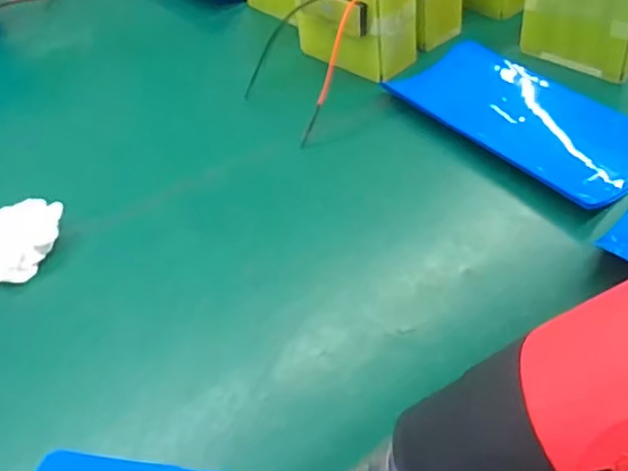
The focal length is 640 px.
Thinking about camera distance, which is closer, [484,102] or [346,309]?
[346,309]

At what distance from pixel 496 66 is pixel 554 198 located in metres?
0.265

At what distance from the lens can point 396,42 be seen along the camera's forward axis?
73.8cm

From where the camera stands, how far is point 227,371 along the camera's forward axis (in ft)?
1.713

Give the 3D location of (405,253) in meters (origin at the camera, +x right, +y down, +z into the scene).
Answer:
(0.083, 0.015, 0.565)

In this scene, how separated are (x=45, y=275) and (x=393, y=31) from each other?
0.438 m

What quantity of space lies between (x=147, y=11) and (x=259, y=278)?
561 mm

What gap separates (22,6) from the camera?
0.996 m

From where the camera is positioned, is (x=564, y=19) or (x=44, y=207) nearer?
(x=44, y=207)

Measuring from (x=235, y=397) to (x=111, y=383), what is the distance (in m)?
0.099

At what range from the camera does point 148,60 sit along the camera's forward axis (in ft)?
2.862

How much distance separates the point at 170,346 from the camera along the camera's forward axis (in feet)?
1.788

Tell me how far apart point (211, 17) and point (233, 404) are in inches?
24.49

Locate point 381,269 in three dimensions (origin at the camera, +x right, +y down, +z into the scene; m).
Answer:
(0.060, 0.028, 0.556)

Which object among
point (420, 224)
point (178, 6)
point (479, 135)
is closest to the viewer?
point (420, 224)

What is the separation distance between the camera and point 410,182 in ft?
2.070

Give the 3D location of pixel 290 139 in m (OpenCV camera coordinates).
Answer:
(-0.023, -0.105, 0.694)

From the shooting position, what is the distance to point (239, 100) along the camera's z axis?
29.96 inches

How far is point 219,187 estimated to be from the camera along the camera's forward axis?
2.178 ft

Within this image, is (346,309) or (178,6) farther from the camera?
(178,6)

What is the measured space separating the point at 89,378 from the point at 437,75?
0.516 meters

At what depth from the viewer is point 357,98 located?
725 millimetres

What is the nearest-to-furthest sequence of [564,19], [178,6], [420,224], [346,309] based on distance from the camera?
1. [346,309]
2. [420,224]
3. [564,19]
4. [178,6]
